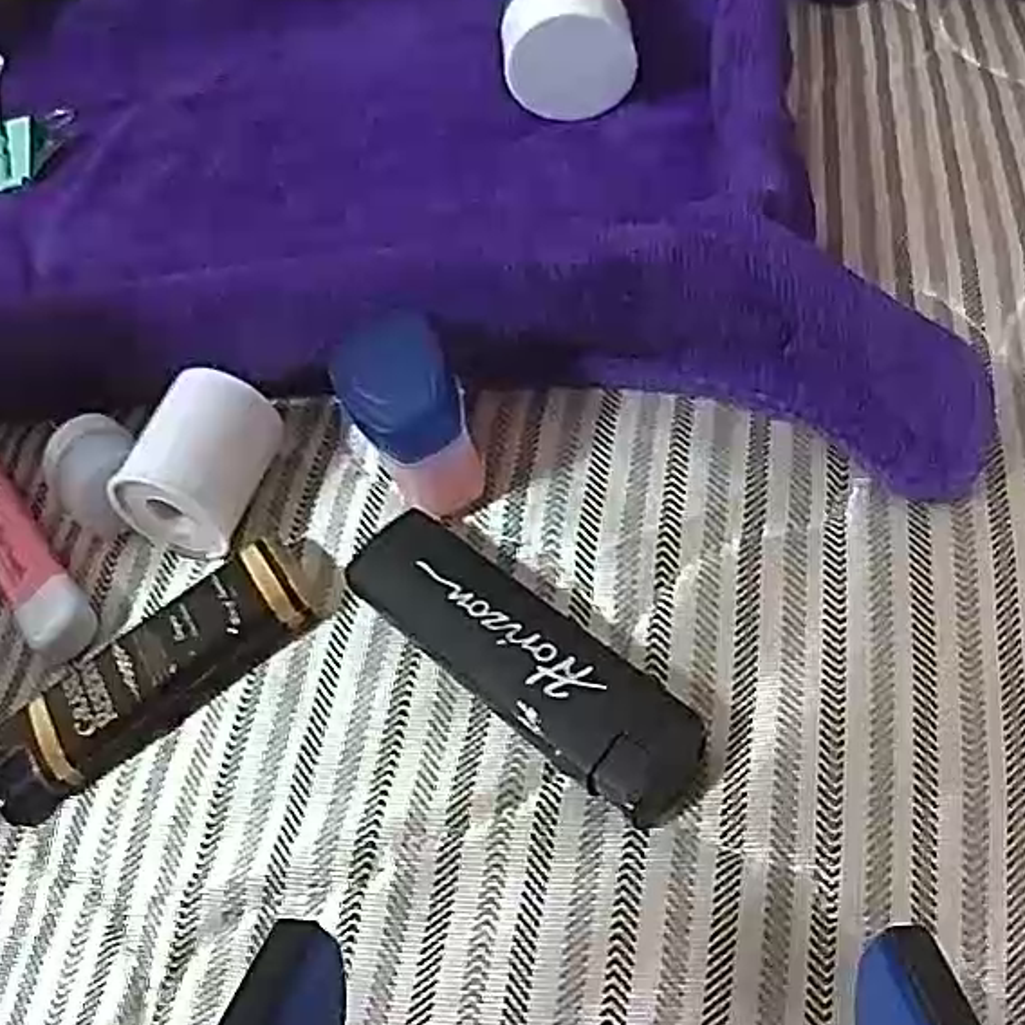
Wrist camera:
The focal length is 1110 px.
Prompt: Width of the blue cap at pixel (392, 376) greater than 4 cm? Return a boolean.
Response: false

